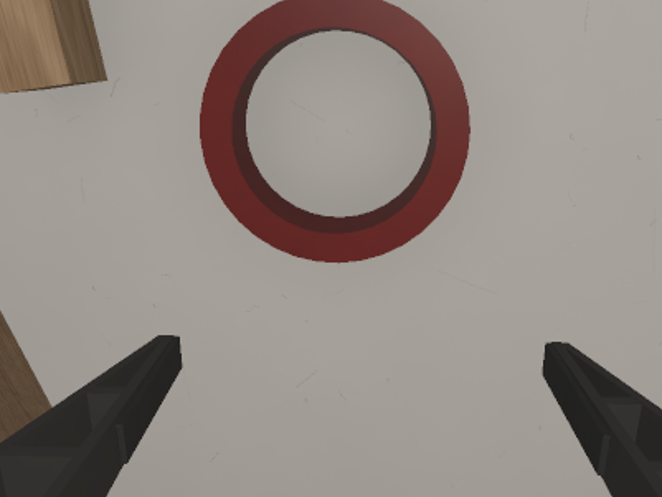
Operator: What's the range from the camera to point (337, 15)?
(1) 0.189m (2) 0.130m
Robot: (1)
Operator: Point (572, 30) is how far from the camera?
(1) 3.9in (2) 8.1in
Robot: (2)
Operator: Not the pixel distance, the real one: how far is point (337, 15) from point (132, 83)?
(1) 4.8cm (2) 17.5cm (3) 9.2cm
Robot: (3)
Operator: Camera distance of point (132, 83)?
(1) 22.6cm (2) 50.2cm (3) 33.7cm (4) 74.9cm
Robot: (1)
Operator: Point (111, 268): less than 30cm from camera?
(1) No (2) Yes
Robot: (2)
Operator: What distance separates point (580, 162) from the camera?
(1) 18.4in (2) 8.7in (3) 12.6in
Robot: (2)
